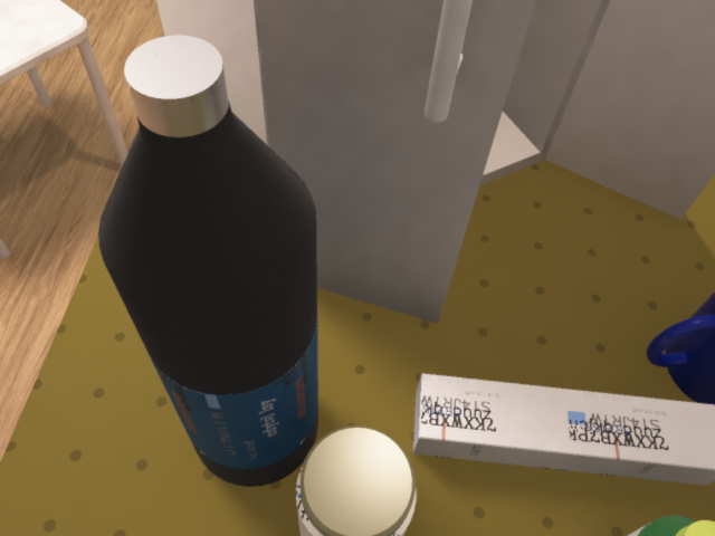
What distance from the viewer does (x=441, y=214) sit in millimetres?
406

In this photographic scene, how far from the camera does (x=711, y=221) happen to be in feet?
1.921

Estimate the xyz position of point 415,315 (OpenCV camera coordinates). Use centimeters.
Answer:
(4.5, 3.7, 51.2)

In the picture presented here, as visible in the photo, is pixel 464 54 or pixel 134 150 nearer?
pixel 134 150

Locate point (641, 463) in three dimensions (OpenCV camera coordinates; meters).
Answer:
(0.186, 0.128, 0.429)

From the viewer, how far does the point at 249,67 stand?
1.272 ft

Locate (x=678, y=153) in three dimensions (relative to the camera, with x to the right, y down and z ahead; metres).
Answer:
(0.261, -0.093, 0.535)

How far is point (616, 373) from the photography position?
498 millimetres

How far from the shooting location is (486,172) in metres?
0.587

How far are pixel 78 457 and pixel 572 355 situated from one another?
0.364 m

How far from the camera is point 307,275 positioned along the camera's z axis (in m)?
0.274

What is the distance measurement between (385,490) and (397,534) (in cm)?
2.6

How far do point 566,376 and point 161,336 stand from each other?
332 mm

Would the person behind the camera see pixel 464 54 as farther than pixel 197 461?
No

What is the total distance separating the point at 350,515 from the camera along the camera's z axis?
31.5cm

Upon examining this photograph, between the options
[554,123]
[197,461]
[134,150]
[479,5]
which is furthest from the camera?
[554,123]

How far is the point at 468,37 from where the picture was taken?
301 millimetres

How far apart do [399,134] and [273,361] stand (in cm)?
14.7

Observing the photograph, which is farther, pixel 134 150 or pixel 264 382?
pixel 264 382

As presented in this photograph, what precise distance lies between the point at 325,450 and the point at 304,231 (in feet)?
0.421

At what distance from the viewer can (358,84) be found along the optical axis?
34.4 cm

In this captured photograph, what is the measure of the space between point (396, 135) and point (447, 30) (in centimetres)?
10.7

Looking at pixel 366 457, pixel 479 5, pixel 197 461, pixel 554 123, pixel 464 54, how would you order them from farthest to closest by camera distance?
pixel 554 123, pixel 197 461, pixel 366 457, pixel 464 54, pixel 479 5
